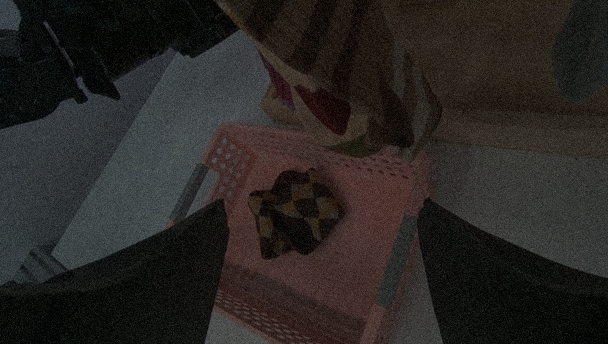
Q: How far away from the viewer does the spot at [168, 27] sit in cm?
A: 36.0 cm
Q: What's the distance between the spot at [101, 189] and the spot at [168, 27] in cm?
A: 48.4 cm
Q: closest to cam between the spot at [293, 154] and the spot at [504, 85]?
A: the spot at [504, 85]
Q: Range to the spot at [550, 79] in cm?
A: 37.1 cm
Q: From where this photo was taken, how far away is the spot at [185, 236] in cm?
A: 10.5 cm
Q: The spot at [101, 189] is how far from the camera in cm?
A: 72.6 cm
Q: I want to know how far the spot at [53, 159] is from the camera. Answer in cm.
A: 74.5 cm
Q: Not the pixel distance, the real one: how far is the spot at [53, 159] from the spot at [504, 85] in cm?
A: 81.1 cm
